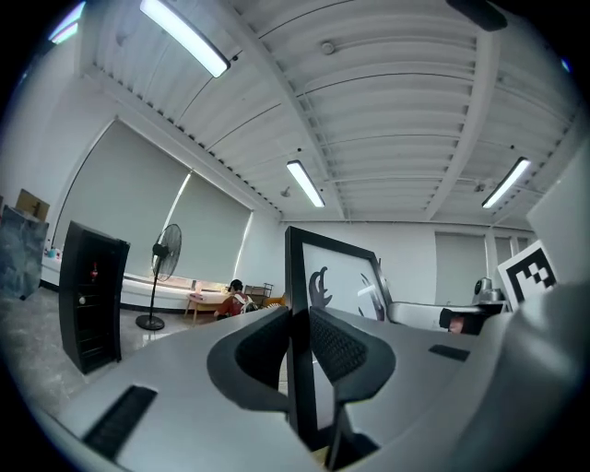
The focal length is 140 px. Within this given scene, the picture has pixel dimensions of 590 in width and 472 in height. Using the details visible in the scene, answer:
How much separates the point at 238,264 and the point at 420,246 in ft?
13.449

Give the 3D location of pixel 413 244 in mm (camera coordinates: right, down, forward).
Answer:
(2522, 160, 2501)

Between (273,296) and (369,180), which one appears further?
(273,296)

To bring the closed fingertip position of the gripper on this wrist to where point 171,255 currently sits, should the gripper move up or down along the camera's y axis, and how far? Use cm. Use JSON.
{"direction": "down", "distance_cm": 20.0}

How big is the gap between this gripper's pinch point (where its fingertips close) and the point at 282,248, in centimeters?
386.5

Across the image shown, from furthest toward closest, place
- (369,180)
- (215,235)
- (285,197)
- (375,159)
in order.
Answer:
(285,197)
(215,235)
(369,180)
(375,159)

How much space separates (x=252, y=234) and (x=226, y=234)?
68.3 centimetres

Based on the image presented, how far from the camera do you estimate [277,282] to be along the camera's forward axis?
3628mm

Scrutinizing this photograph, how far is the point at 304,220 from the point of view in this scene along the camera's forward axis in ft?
12.315

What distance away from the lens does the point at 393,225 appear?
111.72 inches

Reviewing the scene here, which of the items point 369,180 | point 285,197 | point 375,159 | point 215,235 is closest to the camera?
point 375,159

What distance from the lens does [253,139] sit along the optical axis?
5.826 feet

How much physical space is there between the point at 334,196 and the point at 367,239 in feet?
4.372

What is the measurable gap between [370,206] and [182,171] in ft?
12.600

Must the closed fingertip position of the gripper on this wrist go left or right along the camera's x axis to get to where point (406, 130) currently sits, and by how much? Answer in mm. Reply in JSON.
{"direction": "right", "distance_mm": 1248}

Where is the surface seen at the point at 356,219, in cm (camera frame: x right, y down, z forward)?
(140.0, -41.4, 312.5)

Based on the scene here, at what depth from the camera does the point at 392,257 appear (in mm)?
2630

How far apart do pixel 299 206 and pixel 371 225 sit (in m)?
1.864

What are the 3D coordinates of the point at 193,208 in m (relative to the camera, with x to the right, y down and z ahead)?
(-1.943, -0.537, 2.232)

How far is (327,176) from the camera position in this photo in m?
2.015

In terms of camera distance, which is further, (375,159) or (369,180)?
(369,180)

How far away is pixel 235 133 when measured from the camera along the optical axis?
1677 millimetres

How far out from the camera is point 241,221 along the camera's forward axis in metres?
3.230

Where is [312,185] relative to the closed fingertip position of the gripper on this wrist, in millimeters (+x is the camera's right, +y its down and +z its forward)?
(240, -854, 1960)

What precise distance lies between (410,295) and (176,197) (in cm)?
475.2

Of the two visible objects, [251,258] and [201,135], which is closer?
[201,135]

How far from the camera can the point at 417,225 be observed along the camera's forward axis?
257.4 cm
